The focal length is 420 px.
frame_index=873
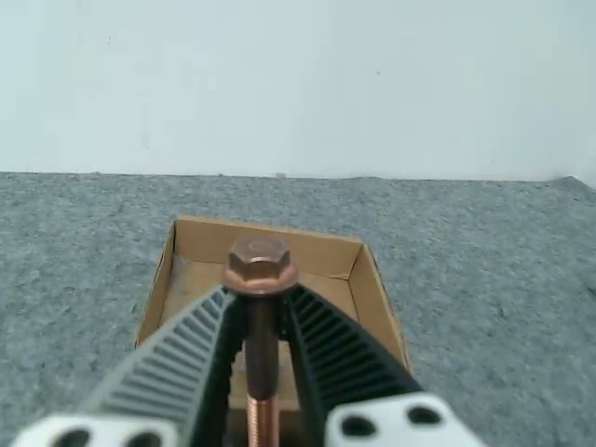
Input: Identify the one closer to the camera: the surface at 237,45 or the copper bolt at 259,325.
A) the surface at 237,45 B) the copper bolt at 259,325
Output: B
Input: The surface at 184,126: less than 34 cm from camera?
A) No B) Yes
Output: A
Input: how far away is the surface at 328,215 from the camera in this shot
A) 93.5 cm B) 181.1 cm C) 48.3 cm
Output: C
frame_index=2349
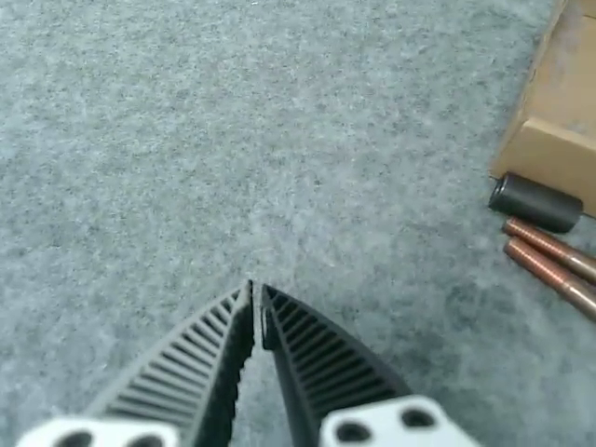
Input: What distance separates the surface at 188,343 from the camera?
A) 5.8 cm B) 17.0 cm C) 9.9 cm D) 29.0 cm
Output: C
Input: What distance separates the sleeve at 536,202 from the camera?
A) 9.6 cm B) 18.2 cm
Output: B
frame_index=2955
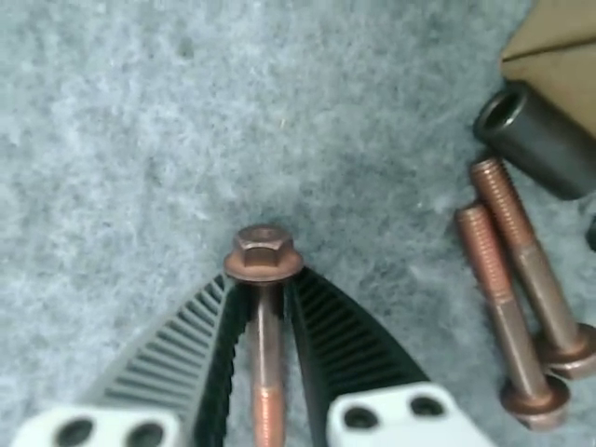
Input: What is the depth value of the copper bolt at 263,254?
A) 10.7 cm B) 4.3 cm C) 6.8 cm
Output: A
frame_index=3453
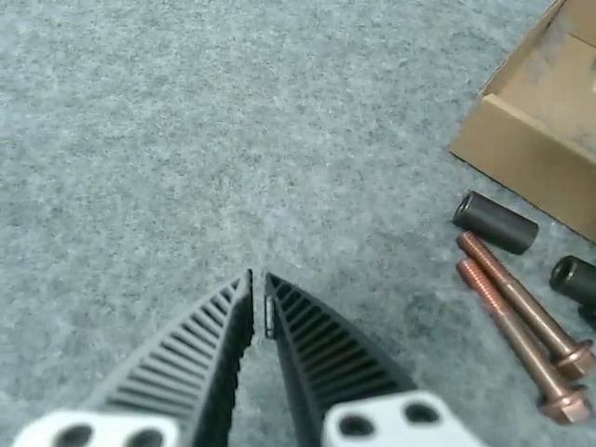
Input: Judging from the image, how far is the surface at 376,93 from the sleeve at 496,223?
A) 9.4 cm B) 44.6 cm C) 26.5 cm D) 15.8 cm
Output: A
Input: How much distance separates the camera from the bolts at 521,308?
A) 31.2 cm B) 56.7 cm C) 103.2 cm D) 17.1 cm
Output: D
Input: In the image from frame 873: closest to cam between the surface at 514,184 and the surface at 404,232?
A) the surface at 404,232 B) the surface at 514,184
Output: A
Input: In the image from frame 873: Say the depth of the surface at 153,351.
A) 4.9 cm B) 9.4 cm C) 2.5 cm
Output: B
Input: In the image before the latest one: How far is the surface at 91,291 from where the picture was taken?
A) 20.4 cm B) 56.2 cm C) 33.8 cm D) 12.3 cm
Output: D
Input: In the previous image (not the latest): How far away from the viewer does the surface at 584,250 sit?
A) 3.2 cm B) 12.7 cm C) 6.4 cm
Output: B
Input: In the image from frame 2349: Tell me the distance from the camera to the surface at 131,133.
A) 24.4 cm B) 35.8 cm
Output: A
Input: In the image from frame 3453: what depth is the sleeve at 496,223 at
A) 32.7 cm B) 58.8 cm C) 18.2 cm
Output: C
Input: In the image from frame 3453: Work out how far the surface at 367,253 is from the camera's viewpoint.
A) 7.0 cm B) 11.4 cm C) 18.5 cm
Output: C
